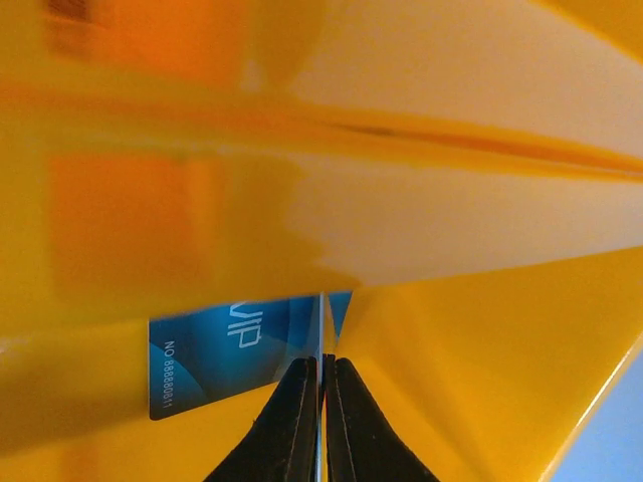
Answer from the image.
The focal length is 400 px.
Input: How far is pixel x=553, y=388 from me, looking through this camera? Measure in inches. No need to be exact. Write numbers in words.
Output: four inches
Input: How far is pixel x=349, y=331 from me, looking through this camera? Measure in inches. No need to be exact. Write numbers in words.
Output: six inches
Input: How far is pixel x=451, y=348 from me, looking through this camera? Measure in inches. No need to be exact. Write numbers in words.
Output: six inches
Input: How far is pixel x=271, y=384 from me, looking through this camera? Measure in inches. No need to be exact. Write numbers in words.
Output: six inches
